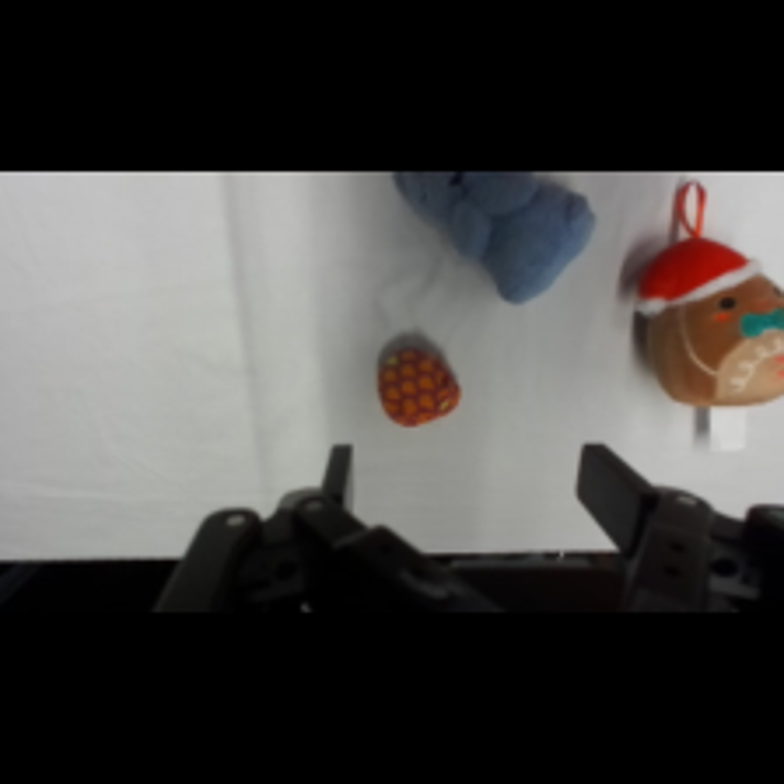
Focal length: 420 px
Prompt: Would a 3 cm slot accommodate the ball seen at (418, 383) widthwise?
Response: Nope

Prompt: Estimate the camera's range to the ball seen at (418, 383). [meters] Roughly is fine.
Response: Around 0.34 m

